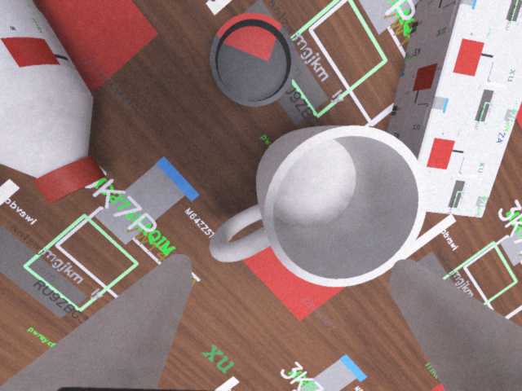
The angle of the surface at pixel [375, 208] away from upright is 2 degrees.
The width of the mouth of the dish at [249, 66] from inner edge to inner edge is 44 millimetres.
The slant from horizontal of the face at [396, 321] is 0 degrees.
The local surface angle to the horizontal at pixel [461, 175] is 0 degrees.
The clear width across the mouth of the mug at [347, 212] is 69 millimetres.
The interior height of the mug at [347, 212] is 64 millimetres.
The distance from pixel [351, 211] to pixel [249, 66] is 114 millimetres.
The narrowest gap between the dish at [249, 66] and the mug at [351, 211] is 21 millimetres.
